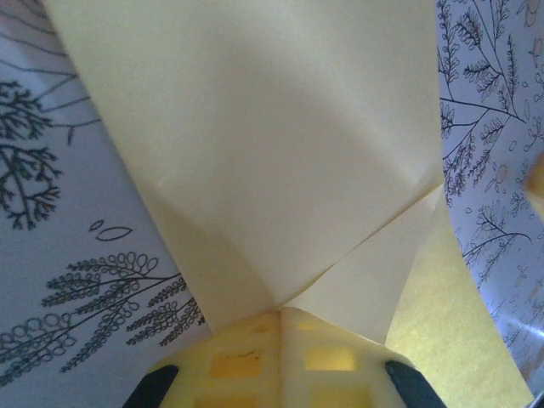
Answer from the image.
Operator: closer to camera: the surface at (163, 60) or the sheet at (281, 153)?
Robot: The surface at (163, 60)
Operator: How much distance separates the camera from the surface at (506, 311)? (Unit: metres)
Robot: 0.201m
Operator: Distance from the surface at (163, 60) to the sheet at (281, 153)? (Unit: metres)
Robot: 0.033m
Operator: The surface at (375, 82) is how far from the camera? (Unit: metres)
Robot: 0.093m
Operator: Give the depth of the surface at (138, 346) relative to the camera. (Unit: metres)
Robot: 0.072m
